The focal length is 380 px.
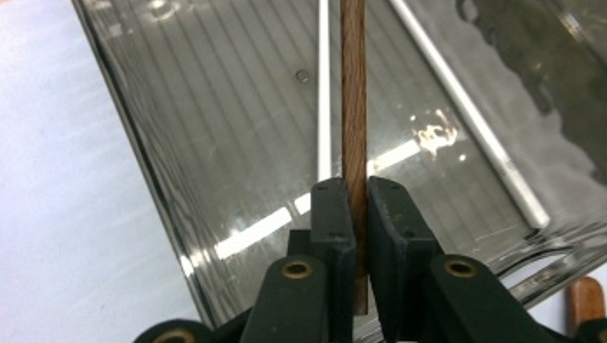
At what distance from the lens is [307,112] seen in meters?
0.20

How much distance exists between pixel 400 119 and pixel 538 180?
79 mm

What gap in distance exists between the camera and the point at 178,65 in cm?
20.6

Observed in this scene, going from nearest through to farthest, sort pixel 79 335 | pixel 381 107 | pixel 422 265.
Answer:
pixel 422 265 < pixel 79 335 < pixel 381 107

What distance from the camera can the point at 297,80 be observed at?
0.20 meters

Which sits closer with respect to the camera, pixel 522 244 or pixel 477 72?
pixel 522 244

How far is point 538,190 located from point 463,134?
0.159ft

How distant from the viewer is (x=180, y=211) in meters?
0.18

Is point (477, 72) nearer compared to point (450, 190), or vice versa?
point (450, 190)

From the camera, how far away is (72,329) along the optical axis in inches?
6.54

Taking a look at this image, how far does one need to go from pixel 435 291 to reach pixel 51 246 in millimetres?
179

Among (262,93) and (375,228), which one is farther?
(262,93)

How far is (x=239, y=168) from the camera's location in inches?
7.46

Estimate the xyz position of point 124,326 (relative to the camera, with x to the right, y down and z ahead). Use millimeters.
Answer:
(-78, 68, 167)

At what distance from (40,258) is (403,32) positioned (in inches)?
8.51

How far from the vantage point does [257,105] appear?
7.88 inches

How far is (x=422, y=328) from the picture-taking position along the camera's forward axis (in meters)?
0.07

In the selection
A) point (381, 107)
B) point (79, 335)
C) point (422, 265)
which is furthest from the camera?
point (381, 107)

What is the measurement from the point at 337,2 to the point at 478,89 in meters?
0.10

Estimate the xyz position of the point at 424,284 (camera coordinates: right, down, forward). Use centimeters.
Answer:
(2.2, 2.1, 6.8)

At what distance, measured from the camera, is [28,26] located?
0.702ft

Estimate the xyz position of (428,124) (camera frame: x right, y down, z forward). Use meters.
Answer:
(0.066, -0.025, 0.198)

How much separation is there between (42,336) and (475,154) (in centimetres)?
21.9
